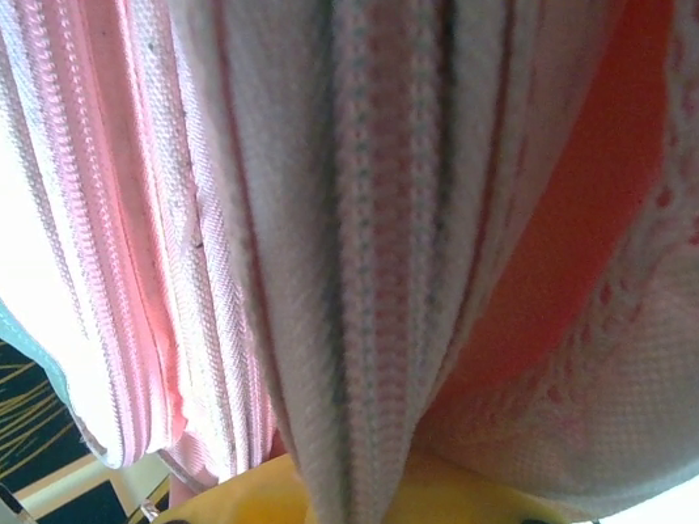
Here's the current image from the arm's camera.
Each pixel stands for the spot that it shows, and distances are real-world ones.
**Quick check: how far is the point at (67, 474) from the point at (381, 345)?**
77.4 cm.

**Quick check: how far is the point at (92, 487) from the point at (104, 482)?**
1.5 cm.

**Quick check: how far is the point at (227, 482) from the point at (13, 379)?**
77.2 cm.

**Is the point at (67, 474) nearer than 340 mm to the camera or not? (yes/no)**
No.

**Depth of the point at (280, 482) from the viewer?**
7.2 cm.

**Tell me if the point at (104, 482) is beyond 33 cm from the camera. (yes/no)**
Yes.

